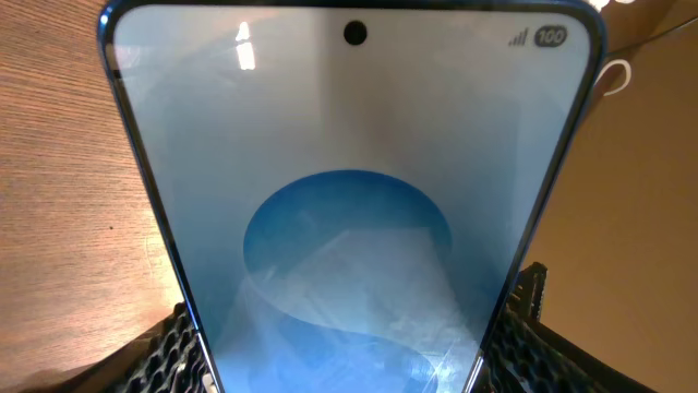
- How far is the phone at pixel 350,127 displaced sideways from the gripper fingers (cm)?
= 0.1 to the right
